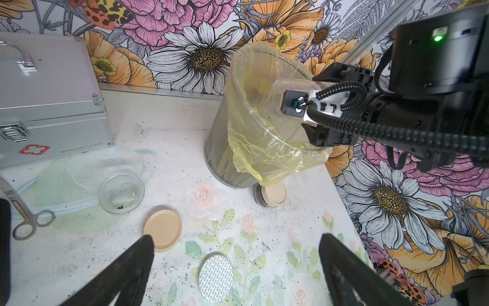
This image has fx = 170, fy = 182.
In top-left-origin pixel coordinates, is the y of the silver-white dotted lid located at <216, 275> minus the y of the tan disc lid located at <163, 223> negative or positive?

positive

Which way should the gripper drift, left or right, to steer clear of the tan disc lid located at <163, 223>?

right

If this photo were flipped vertically, would the silver-white dotted lid located at <216, 275> appear on the right or left side of the gripper?

left

If the wrist camera were remounted upside down, on which side of the silver-white dotted lid located at <216, 275> would the gripper show up in its photos, left or right?

left

